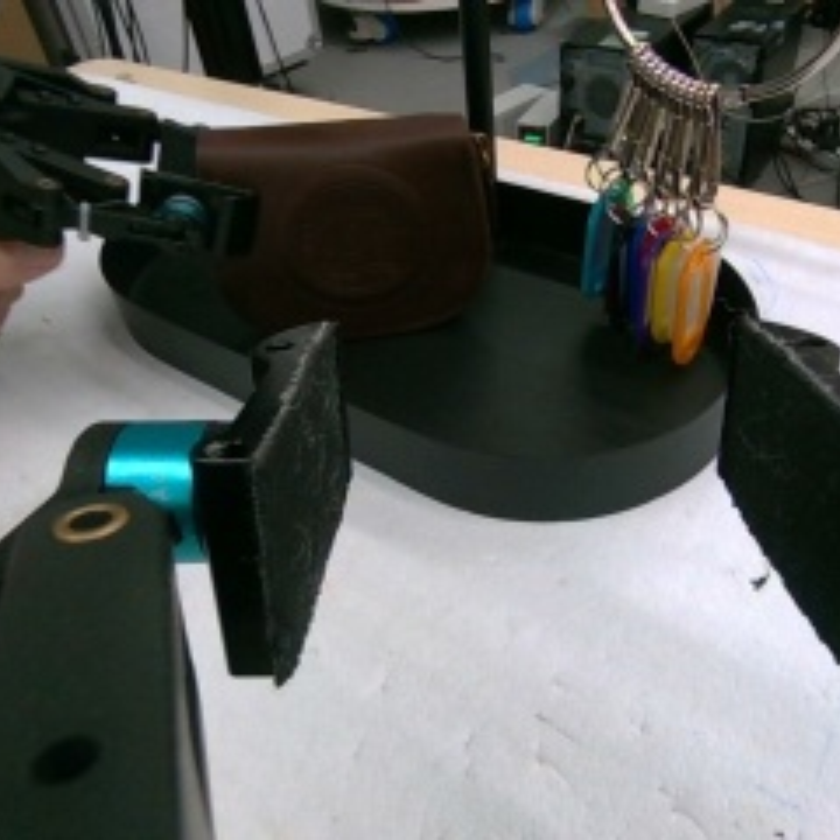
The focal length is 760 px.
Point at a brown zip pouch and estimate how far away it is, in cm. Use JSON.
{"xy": [365, 257], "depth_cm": 29.5}
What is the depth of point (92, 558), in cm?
6.5
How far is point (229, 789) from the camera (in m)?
0.190
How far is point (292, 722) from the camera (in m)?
0.201
